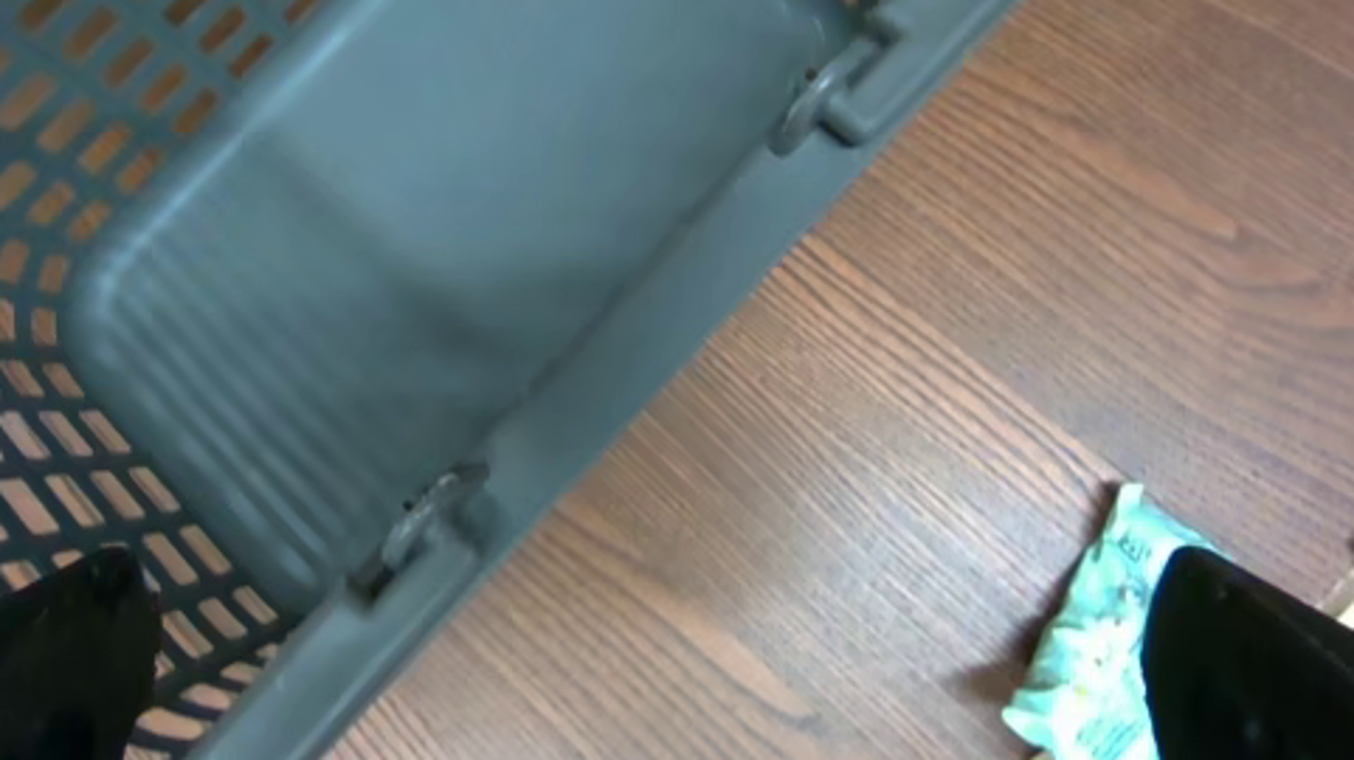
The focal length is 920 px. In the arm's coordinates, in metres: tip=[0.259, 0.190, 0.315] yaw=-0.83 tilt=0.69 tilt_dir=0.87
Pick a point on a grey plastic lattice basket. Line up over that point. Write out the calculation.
Grey plastic lattice basket: pixel (294, 108)
Spot straight below the gripper: (680, 525)
Error right in the image: about -0.186 m
Error up in the image: about 0.198 m
Image right, in the arm's axes = (cos(yaw), sin(yaw)) = (cos(-0.83), sin(-0.83)) = (0.675, -0.738)
Image up, in the arm's axes = (-sin(yaw), cos(yaw)) = (0.738, 0.675)
Move = error right * image right + error up * image up = -0.186 * (0.675, -0.738) + 0.198 * (0.738, 0.675) = (0.021, 0.271) m
New position = tip + move = (0.259, 0.190) + (0.021, 0.271) = (0.280, 0.461) m
Length of the move = sqrt(0.021^2 + 0.271^2) = 0.272 m
Lined up already (within 0.02 m)? 0.272 >= 0.02, so no
